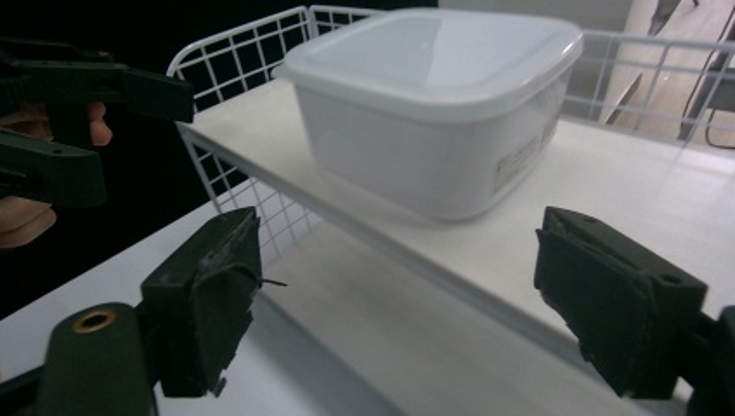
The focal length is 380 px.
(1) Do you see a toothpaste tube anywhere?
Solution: No.
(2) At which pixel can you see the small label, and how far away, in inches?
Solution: column 519, row 162, 7 inches
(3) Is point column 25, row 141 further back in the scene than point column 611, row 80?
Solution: No.
